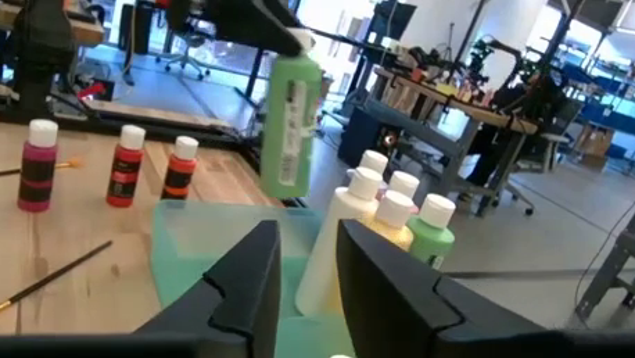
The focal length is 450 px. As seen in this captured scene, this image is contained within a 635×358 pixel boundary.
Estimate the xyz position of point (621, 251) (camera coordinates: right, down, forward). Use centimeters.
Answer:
(165.5, 39.6, 262.6)

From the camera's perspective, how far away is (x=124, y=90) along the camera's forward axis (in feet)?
11.402

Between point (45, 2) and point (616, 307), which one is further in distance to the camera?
point (616, 307)

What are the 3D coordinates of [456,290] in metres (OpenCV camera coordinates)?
(0.022, 0.017, 0.074)

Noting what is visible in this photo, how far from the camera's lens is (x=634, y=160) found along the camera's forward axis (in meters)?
5.555

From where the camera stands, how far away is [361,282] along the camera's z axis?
0.298 ft

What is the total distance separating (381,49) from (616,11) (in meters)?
3.391

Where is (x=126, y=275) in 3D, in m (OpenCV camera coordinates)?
(-0.189, 0.096, 0.433)

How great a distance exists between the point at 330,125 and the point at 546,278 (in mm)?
2435

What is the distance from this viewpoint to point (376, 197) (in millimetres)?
473

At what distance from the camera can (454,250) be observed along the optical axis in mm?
2966

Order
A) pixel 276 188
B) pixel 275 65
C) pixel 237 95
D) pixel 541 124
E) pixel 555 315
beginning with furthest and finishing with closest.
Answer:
pixel 237 95, pixel 541 124, pixel 555 315, pixel 276 188, pixel 275 65

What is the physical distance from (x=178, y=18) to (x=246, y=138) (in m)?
0.521

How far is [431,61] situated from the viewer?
11.863ft

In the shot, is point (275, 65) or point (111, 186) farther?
point (111, 186)

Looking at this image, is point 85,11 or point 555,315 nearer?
point 85,11

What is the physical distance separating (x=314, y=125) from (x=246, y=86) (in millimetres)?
4673

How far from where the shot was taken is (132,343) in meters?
0.033

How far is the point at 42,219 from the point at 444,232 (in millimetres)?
415

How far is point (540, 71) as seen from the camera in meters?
3.526

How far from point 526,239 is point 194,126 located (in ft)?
10.912

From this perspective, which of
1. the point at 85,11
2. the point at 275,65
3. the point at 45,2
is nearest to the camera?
the point at 275,65

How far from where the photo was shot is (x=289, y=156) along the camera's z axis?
42.5cm
